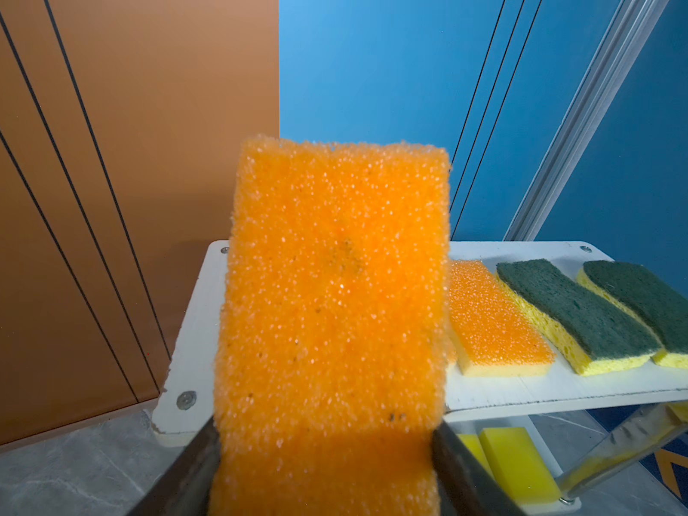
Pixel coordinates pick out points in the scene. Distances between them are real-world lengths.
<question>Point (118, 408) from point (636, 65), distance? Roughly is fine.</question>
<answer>1078 mm</answer>
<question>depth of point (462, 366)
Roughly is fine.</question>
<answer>228 mm</answer>
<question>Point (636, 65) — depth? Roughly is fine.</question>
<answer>524 mm</answer>
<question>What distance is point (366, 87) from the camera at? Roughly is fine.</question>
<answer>392 mm</answer>
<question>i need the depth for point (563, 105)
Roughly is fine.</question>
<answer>577 mm</answer>
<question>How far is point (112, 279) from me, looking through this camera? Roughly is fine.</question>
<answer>379 mm</answer>
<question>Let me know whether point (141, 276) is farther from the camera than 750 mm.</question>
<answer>no</answer>
